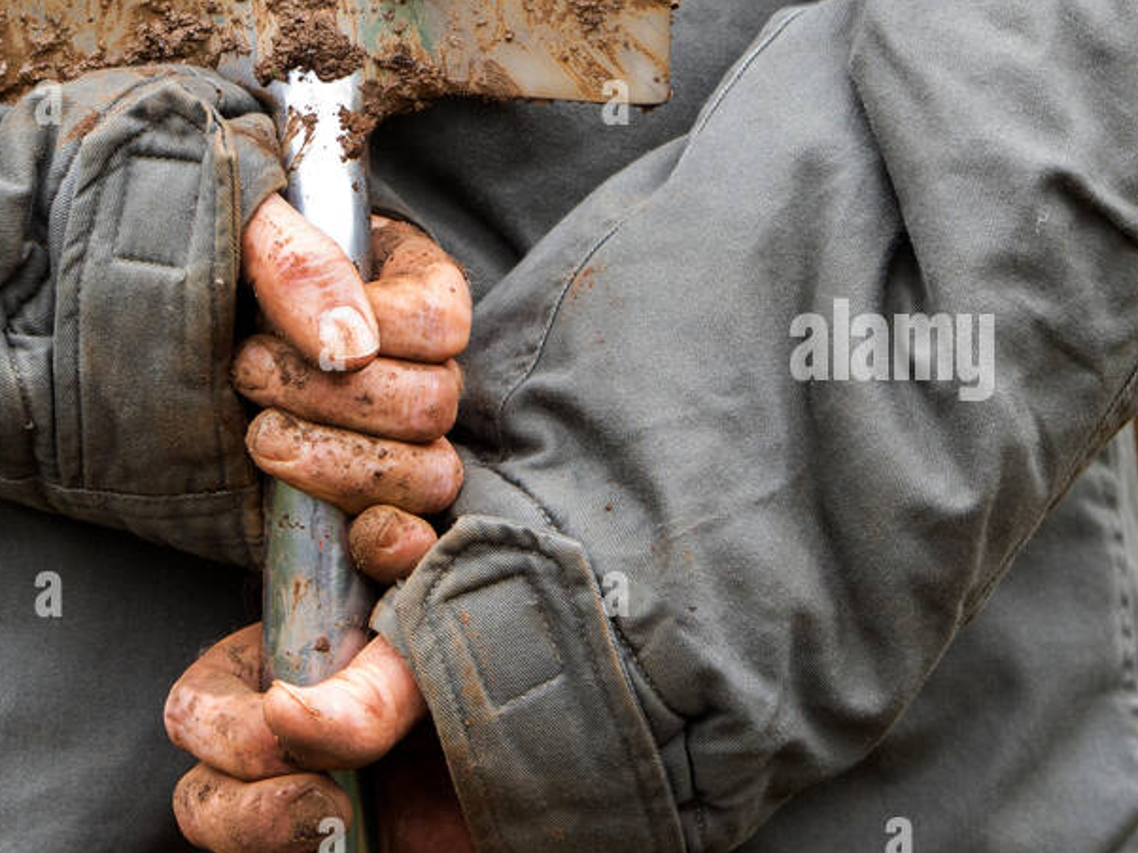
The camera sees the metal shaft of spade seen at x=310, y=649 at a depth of 107.4 centimeters.
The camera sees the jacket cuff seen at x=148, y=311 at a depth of 106.6 centimeters.
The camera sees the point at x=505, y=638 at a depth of 106.0 centimeters.
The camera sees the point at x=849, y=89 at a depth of 112.4 centimeters.
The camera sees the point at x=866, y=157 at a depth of 111.0 centimeters.
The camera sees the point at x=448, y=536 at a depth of 106.4 centimeters.
